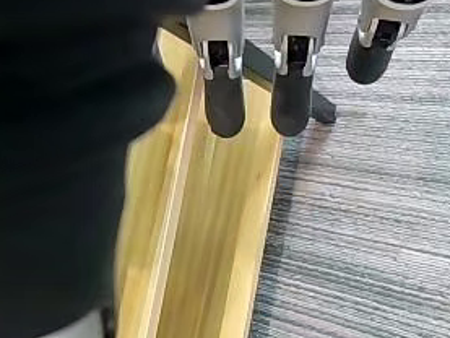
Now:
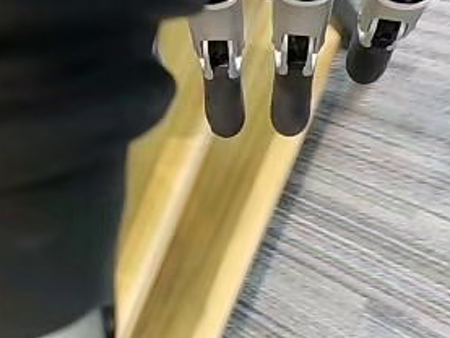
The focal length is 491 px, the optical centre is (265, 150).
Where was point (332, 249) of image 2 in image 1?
[327, 305]
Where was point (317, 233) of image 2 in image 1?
[308, 291]
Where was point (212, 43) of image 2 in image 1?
on the gripper
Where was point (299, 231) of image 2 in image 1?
[290, 293]
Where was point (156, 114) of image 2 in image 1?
on the gripper
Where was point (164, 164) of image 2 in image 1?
[137, 264]
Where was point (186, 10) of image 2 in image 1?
on the gripper
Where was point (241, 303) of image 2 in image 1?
out of view
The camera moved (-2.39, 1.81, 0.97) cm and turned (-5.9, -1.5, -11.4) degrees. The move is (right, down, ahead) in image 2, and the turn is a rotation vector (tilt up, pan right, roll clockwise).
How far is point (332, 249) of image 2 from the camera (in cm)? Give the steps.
Match in image 1: (327, 305)
Lens distortion: small
Without the rotation = (327, 305) rotated by (5.9, 1.5, 11.4) degrees = (312, 262)
Parallax in x = 312 - 332 = -20 px
Pixels from centre = 312 - 265 = 47 px
Depth = (focal length × move right - pixels from centre × move ahead) / parallax = (491 × (-2.39) - 47 × 0.97) / (-20) = (-1173.49 - 45.59) / (-20) = -1219.08 / (-20) = 61.0 cm
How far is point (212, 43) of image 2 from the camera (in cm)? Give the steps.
Match in image 1: it moves with the camera, so can't triangulate
Depth ≈ 14.7 cm
